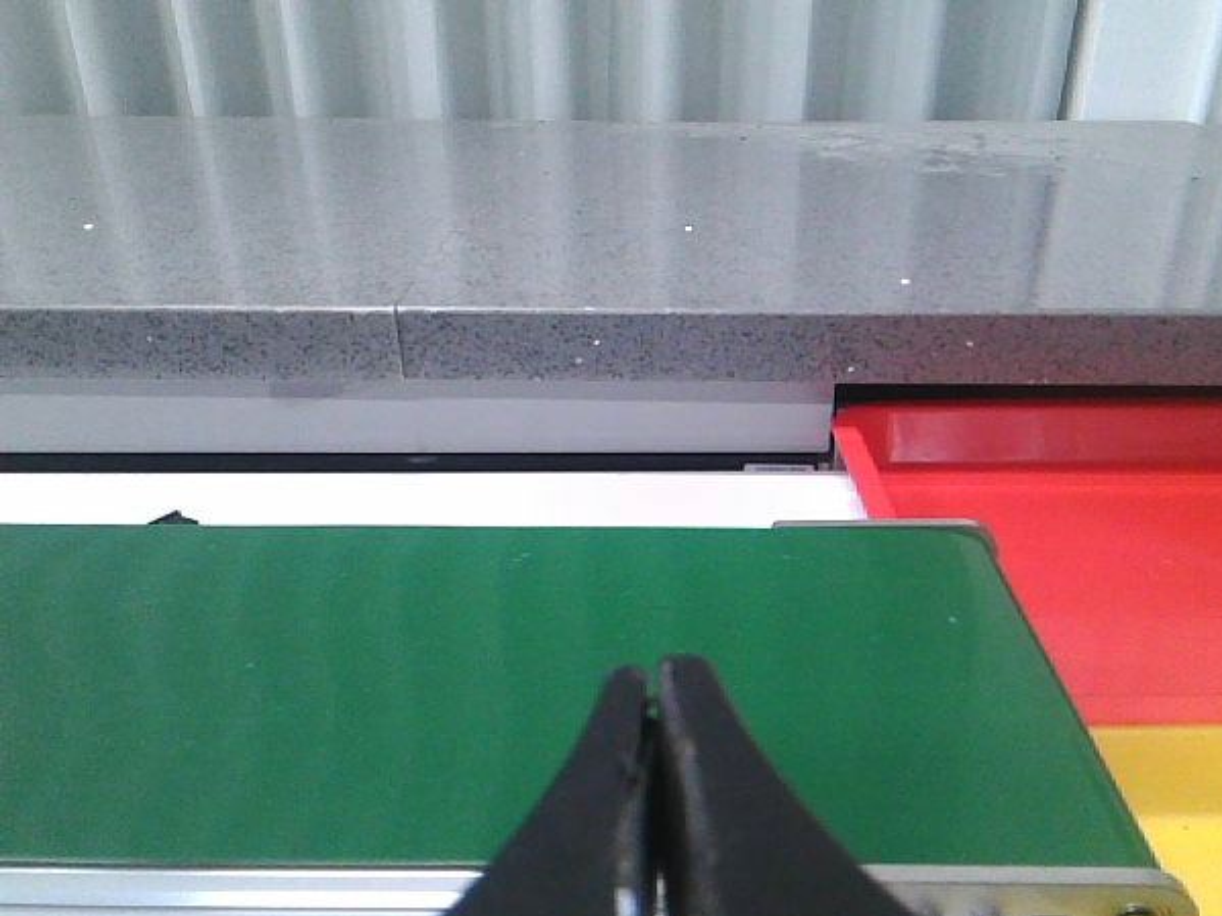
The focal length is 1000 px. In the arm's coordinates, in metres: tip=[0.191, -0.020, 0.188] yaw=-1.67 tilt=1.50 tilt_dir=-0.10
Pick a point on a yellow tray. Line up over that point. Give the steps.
Yellow tray: at (1216, 790)
Where the gripper would land: below the image
Error right in the image ≈ 0.184 m
Error up in the image ≈ 0.166 m
Image right, in the arm's axes = (cos(yaw), sin(yaw)) = (cos(-1.67), sin(-1.67)) = (-0.099, -0.995)
Image up, in the arm's axes = (-sin(yaw), cos(yaw)) = (0.995, -0.099)
Move = error right · image right + error up · image up = 0.184 · (-0.099, -0.995) + 0.166 · (0.995, -0.099) = (0.147, -0.200) m
Target = tip + move = (0.191, -0.020) + (0.147, -0.200) = (0.338, -0.220) m
Length of the move = √(0.147² + (-0.200)²) = 0.248 m
Lined up to begin with (within 0.02 m)? 0.248 ≥ 0.02, so no
